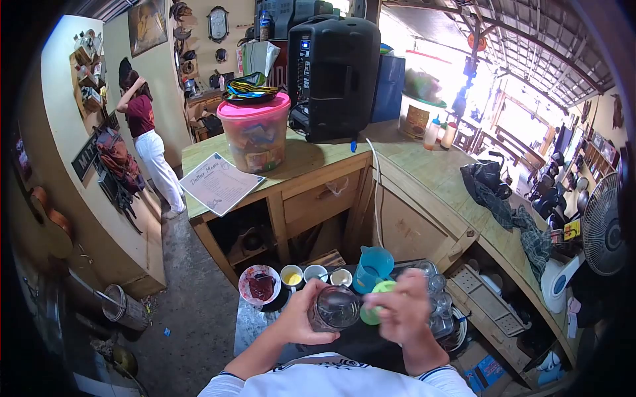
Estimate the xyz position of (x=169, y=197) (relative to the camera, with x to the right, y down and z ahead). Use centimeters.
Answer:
(-166.1, 4.4, 177.0)

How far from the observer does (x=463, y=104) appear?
304.3 centimetres

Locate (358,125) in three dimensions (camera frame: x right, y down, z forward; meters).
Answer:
(0.168, -0.313, 0.900)

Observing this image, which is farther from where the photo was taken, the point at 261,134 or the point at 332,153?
the point at 332,153

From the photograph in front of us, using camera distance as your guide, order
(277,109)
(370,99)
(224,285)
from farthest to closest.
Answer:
(224,285)
(370,99)
(277,109)

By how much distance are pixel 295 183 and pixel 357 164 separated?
1.014 feet

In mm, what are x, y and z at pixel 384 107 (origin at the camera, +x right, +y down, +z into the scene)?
(385, -531, 1140)

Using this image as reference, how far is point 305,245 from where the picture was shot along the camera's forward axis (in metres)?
1.08

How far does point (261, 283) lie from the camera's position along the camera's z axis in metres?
0.67

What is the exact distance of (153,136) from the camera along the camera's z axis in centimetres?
136.4

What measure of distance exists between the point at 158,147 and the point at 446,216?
217.0 cm

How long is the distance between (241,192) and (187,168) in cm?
34.7

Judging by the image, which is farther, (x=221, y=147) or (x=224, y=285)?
(x=224, y=285)

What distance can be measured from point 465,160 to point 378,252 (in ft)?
2.41

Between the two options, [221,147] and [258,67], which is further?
[258,67]

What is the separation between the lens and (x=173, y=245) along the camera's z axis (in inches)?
63.90

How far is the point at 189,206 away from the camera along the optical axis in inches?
22.91

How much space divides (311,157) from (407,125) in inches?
22.53

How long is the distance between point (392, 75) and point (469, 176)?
775 millimetres

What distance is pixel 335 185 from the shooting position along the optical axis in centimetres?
85.2

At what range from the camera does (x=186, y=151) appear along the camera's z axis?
83.7cm

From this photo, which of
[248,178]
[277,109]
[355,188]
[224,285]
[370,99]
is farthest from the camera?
[224,285]

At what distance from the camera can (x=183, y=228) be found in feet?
5.82
